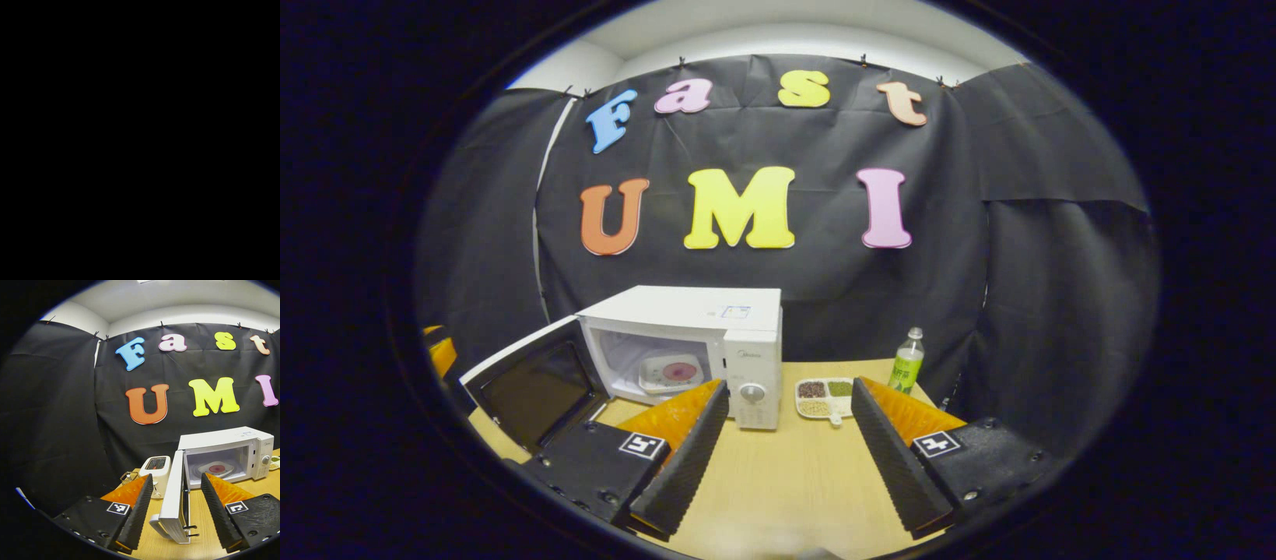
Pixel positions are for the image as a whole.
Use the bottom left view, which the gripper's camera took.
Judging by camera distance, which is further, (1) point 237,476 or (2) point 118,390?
(2) point 118,390

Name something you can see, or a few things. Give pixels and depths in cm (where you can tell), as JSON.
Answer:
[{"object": "small wire basket", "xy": [128, 477]}, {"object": "white toaster", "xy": [156, 470], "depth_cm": 42.2}, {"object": "white microwave", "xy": [227, 447], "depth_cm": 33.0}, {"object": "door handle", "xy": [162, 528]}]

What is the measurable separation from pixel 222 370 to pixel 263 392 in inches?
14.78

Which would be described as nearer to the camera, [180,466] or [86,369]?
[180,466]

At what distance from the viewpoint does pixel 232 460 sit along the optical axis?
1.465 feet

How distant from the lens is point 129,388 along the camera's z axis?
0.855m

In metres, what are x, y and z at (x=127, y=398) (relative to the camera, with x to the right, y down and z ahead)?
(-0.091, -0.165, 0.860)

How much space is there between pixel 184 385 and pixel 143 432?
1.492 ft

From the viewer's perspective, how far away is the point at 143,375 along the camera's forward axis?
0.839m

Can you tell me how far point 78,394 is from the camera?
78.2 centimetres

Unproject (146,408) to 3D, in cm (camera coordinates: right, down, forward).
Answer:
(4.4, -8.9, 82.6)

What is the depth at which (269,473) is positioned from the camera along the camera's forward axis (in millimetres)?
272

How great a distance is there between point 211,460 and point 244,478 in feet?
0.691

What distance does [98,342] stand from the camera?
915 millimetres

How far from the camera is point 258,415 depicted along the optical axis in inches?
22.32

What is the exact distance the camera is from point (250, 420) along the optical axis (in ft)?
1.974

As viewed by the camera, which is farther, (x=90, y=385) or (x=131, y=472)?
(x=90, y=385)

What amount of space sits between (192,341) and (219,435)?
856mm
